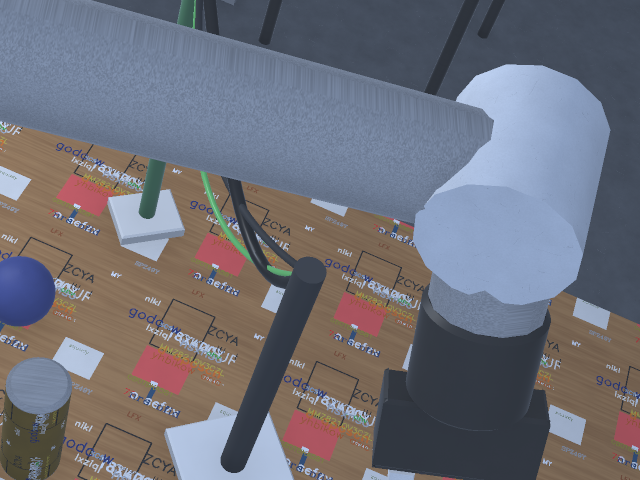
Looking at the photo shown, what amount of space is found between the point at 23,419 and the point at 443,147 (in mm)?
560

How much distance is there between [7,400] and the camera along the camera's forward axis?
989mm

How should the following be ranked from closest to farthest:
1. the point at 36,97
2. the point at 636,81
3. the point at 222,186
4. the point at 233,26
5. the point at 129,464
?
1. the point at 36,97
2. the point at 129,464
3. the point at 222,186
4. the point at 233,26
5. the point at 636,81

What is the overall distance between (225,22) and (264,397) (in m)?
1.765

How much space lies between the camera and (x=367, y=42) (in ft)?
8.971

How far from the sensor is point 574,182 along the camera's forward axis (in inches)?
21.93

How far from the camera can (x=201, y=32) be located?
1.787ft

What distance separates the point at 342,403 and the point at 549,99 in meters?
0.677

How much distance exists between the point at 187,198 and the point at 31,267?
23.0cm

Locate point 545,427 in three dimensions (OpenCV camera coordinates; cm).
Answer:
(12.0, 10.0, 64.9)

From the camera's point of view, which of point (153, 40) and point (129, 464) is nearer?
point (153, 40)

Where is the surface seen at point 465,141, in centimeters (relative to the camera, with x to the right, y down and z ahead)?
(6.6, -4.5, 55.7)

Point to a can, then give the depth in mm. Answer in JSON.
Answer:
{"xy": [34, 418], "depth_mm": 986}

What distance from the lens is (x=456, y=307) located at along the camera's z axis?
0.604 meters

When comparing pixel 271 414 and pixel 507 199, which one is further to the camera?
pixel 271 414

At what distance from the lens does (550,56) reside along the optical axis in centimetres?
286.0

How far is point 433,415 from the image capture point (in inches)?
24.98

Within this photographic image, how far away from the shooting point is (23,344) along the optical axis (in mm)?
1163
